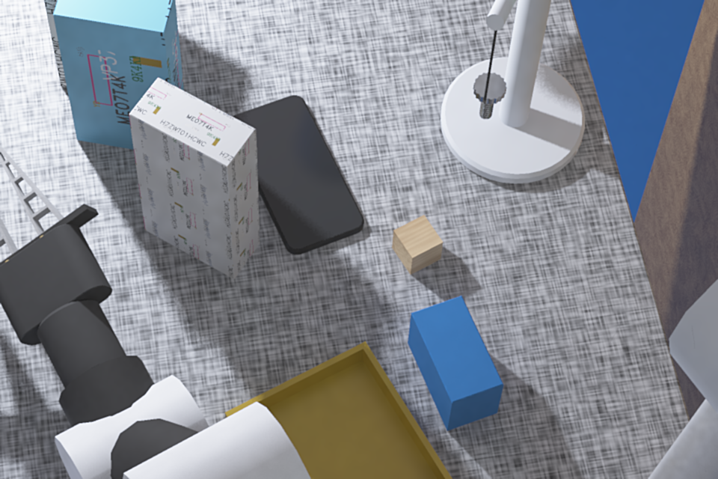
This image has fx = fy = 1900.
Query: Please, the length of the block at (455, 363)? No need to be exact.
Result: Roughly 0.1 metres at its longest.
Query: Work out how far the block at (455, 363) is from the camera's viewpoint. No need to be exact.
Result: About 1.5 metres from the camera.
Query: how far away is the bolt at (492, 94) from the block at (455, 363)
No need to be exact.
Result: That's roughly 0.2 metres.
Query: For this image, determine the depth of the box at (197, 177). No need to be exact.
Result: Estimated at 1.5 metres.
